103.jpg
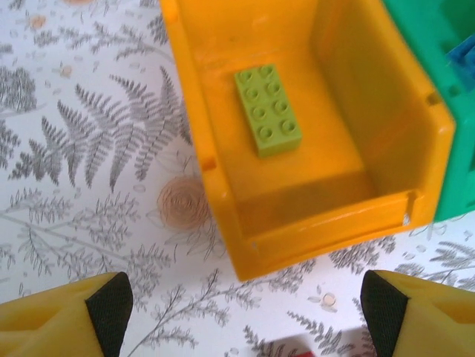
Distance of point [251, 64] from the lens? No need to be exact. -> 238 millimetres from the camera.
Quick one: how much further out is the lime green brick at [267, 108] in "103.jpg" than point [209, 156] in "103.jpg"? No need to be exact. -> About 70 millimetres further away.
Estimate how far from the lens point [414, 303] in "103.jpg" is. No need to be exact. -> 67 millimetres.
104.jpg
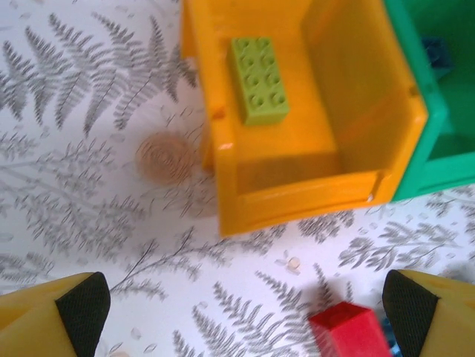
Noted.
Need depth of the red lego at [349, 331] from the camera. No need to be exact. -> Roughly 169 millimetres.
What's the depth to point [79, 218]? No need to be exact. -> Approximately 184 millimetres.
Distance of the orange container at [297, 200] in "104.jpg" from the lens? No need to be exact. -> 174 millimetres or so.
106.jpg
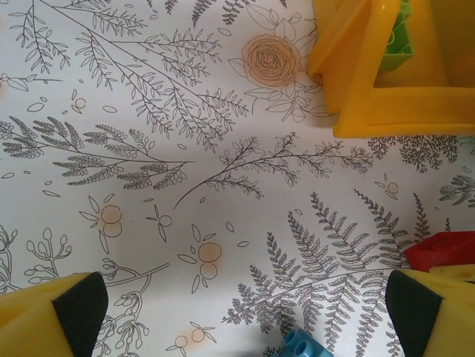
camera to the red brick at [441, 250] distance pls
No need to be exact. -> Looks like 160 millimetres.
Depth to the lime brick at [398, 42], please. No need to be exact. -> 186 millimetres from the camera.
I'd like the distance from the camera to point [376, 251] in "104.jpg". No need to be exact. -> 219 millimetres from the camera.
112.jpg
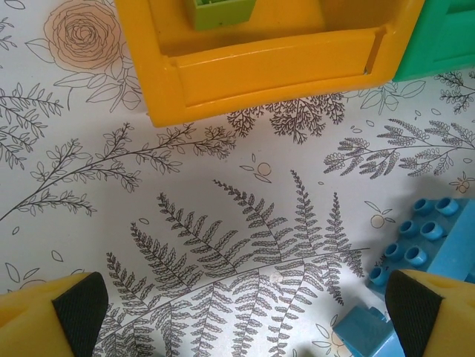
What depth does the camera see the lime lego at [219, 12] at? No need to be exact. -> About 140 millimetres.
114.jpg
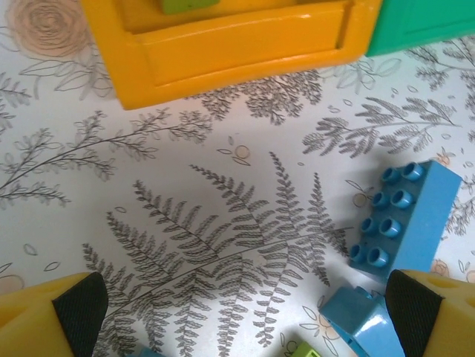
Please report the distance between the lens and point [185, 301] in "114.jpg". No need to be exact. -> Close to 142 millimetres.
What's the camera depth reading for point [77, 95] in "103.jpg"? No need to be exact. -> Depth: 239 millimetres.
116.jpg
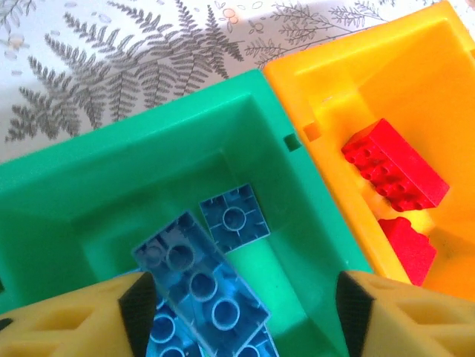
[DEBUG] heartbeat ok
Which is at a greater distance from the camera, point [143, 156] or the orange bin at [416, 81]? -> The orange bin at [416, 81] is further away.
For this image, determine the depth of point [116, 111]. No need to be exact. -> I'd say 182 millimetres.
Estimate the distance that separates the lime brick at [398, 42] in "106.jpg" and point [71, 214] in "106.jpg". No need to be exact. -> approx 224 millimetres
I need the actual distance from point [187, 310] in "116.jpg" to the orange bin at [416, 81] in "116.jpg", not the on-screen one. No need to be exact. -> My estimate is 188 millimetres.
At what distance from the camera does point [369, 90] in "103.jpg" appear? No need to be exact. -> Around 177 millimetres.
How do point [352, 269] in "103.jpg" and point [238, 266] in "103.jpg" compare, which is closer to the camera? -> That would be point [238, 266] in "103.jpg".
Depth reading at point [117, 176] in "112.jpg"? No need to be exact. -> I'd say 145 millimetres.
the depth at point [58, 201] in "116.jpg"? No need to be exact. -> I'd say 120 millimetres.
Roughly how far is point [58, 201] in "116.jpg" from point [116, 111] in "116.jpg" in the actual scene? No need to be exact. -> 82 millimetres or so.
